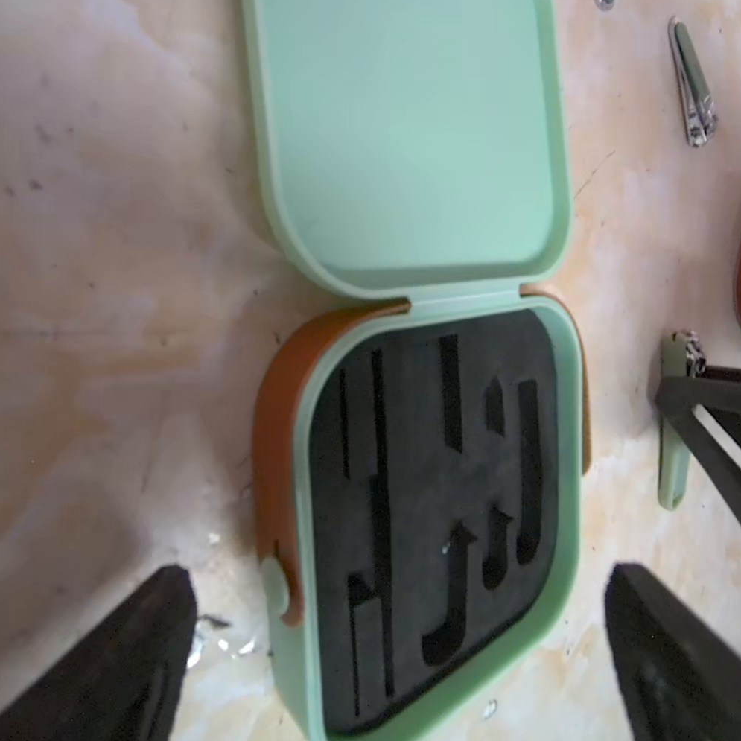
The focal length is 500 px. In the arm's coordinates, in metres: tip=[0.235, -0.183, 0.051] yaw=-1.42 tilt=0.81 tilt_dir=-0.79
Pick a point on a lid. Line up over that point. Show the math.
Lid: at (398, 4)
Where the gripper would land: (323, 541)
Error right in the image ≈ 0.025 m
Error up in the image ≈ 0.122 m
Image right, in the arm's axes = (cos(yaw), sin(yaw)) = (cos(-1.42), sin(-1.42)) = (0.150, -0.989)
Image up, in the arm's axes = (-sin(yaw), cos(yaw)) = (0.989, 0.150)
Move = error right · image right + error up · image up = 0.025 · (0.150, -0.989) + 0.122 · (0.989, 0.150) = (0.124, -0.006) m
Goal = tip + move = (0.235, -0.183) + (0.124, -0.006) = (0.359, -0.189) m
Distance to move = √(0.124² + (-0.006)²) = 0.124 m
Lined up before the move (within 0.02 m)? 0.124 ≥ 0.02, so no
